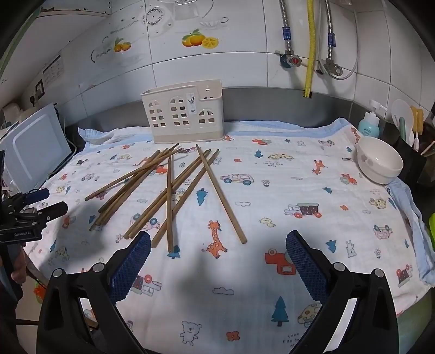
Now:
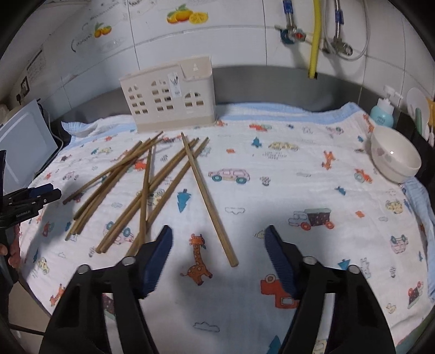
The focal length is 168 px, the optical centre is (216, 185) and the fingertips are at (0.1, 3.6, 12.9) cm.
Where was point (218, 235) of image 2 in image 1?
[231, 221]
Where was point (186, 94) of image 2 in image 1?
[200, 112]
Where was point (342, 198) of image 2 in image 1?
[329, 195]
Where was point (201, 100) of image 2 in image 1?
[212, 117]
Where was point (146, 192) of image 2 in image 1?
[170, 190]
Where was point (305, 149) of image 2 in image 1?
[299, 158]
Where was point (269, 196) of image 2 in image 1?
[269, 194]
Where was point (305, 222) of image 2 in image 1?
[298, 212]
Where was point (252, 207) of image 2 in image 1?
[256, 201]
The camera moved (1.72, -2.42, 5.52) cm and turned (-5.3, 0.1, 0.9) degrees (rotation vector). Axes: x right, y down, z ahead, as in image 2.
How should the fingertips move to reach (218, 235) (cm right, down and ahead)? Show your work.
Match in image 1: (231, 221)
Lens distortion: small
Without the rotation = (231, 221) rotated by (5.3, -0.1, -0.9) degrees = (231, 205)
Disparity in y = 205 - 235 = -30 px
Pixels from centre = 205 - 185 = 20 px
Depth = (focal length * move down - pixels from centre * move ahead) / disparity = (168 * (-2.42) - 20 * 5.52) / (-30) = (-406.56 - 110.4) / (-30) = -516.96 / (-30) = 17.2 cm
Right of the camera ≈ 0.1 cm
Down from the camera ≈ 5.3 cm
Offset = (right, down, depth) - fingertips = (0.1, 5.3, 17.2) - (0.1, 3.6, 12.9) = (0.0, 1.7, 4.3) cm
Would closing now pinch that exact spot? no
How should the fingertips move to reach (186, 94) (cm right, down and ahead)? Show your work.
Match in image 1: (200, 112)
Lens distortion: too large to triangulate
Depth by eye ≈ 28.2 cm
Right of the camera ≈ -5.7 cm
Down from the camera ≈ -17.1 cm
Offset = (right, down, depth) - fingertips = (-5.7, -17.1, 28.2) - (0.1, 3.6, 12.9) = (-5.8, -20.7, 15.3) cm
Would closing now pinch that exact spot? no
